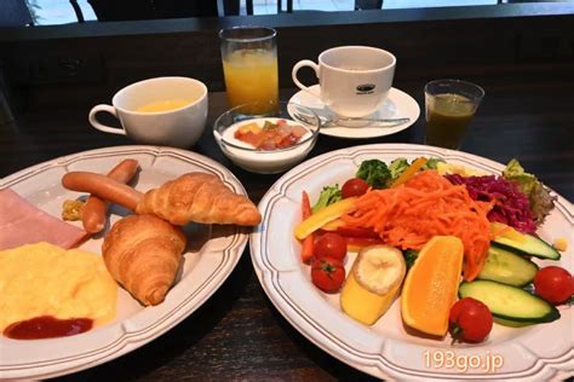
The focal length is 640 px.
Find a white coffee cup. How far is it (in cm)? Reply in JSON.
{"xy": [158, 121], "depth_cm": 63.3}
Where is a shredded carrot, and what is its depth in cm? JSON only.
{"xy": [426, 216], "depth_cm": 54.9}
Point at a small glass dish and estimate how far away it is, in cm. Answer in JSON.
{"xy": [265, 156], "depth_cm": 62.5}
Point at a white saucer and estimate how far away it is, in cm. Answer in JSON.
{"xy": [384, 111], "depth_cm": 73.0}
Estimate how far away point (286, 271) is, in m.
0.505
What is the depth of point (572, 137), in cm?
69.2
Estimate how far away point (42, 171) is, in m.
0.629
